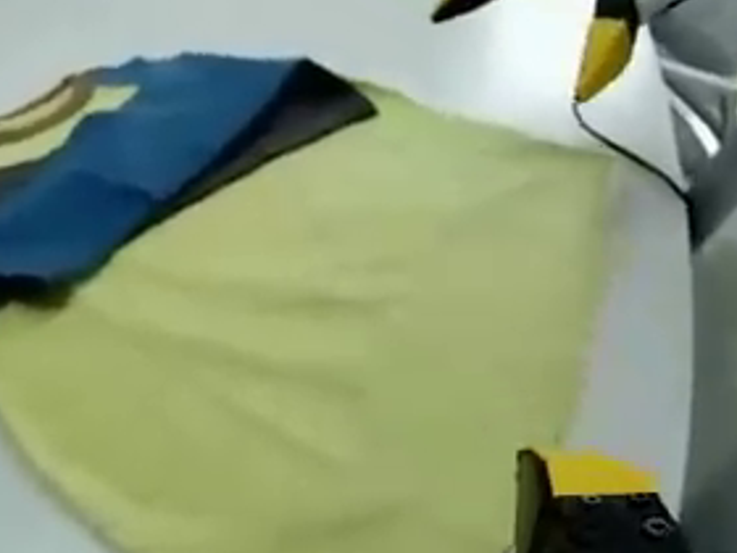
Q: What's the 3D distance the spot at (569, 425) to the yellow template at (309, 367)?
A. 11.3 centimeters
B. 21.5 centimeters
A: A
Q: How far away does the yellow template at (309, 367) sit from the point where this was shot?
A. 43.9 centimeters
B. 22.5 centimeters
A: B
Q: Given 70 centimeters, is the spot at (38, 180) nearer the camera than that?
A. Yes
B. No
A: A
